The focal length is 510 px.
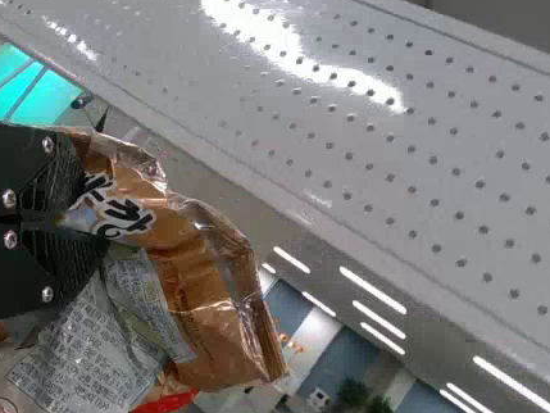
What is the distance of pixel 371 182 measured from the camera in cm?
32.8

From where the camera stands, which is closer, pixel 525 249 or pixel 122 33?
pixel 525 249

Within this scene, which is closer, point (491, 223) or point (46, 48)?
point (491, 223)

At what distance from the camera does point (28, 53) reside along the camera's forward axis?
1.512 feet

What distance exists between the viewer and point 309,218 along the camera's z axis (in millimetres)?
326

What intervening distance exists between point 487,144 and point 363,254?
10.7 cm

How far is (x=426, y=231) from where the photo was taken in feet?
1.004

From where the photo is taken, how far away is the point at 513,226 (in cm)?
29.6

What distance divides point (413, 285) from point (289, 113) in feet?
0.496

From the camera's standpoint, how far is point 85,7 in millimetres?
466

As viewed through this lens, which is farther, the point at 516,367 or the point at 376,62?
the point at 376,62

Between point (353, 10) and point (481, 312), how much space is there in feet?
0.811

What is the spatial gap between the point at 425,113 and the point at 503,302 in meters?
0.134

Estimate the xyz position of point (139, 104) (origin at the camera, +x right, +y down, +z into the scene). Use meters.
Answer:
(-0.108, -0.081, 0.400)

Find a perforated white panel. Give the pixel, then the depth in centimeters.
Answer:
[363,128], 34.7 centimeters

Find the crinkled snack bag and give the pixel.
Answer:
(195,309)

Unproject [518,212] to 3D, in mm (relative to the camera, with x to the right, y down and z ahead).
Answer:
(143, 4, 299)

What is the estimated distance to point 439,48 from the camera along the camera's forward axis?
1.191 feet

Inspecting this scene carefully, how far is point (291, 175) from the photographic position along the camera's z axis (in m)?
0.343
